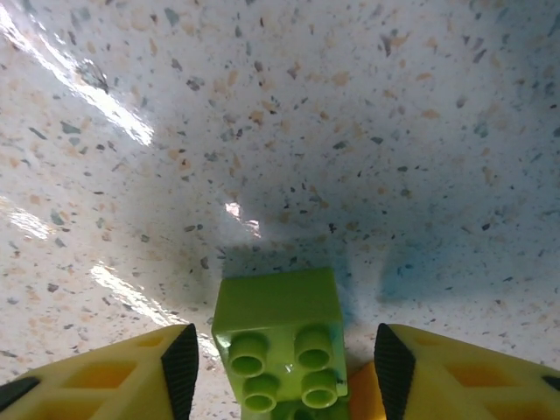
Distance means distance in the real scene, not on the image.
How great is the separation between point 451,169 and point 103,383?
0.091 m

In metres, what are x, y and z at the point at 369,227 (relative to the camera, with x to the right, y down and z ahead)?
(0.023, 0.004, 0.089)

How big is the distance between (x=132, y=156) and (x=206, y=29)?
32mm

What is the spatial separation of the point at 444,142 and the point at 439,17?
1.01 inches

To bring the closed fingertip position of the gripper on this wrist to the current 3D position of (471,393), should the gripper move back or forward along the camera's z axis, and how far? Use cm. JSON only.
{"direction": "back", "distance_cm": 3.6}

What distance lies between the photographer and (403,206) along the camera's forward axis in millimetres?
86

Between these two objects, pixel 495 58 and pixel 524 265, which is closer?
pixel 495 58

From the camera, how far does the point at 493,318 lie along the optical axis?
0.107m

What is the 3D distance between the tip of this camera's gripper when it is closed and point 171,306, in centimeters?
3.6

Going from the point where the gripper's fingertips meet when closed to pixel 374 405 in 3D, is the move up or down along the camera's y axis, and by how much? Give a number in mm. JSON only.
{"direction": "down", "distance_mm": 25}

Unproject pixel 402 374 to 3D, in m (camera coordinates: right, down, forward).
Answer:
(0.027, 0.035, 0.075)

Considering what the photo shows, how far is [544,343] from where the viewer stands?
0.113 meters

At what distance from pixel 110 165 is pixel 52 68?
2.2cm

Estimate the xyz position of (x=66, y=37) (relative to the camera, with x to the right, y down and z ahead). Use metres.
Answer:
(-0.042, -0.034, 0.066)

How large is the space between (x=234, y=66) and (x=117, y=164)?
0.036 metres

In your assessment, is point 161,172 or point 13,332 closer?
point 161,172

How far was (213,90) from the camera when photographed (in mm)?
71

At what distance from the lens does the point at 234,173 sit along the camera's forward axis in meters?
0.081

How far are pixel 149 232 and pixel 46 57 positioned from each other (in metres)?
0.044

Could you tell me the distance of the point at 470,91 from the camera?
0.072 meters

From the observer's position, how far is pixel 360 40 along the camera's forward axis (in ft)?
0.219

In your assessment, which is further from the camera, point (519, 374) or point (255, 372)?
point (255, 372)

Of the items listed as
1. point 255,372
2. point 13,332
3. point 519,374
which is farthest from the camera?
point 13,332

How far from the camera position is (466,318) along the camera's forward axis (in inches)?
4.20

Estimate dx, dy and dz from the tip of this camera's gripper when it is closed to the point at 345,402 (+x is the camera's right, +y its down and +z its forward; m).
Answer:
(0.019, 0.025, 0.014)

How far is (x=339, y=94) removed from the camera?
0.072m

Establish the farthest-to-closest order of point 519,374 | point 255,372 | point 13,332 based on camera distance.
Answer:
point 13,332 > point 255,372 > point 519,374
